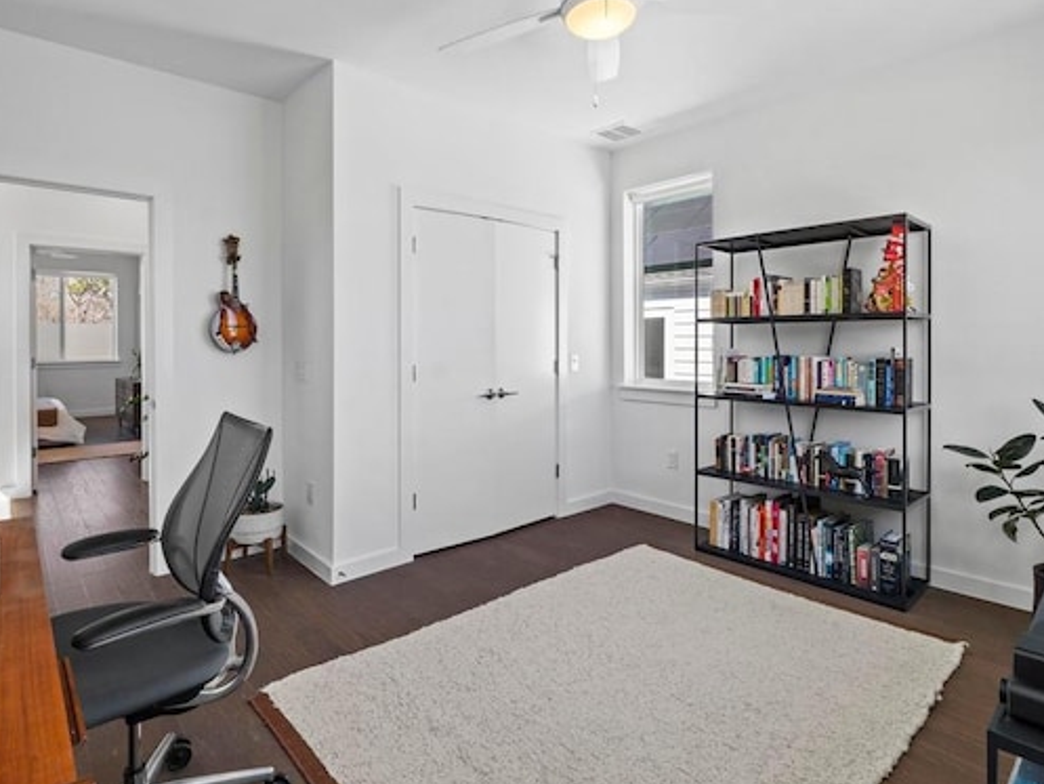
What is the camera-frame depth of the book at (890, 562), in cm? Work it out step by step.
Edges: (890, 530), (892, 594)
True span across the line of sight ~ 30.3 cm
Span in pixels = sqrt((892 - 890)**2 + (594 - 530)**2) = 64 px
Focal length ~ 610 px
Depth = focal length * true span / span in pixels = 610 * 30.3 / 64 = 288.8 cm
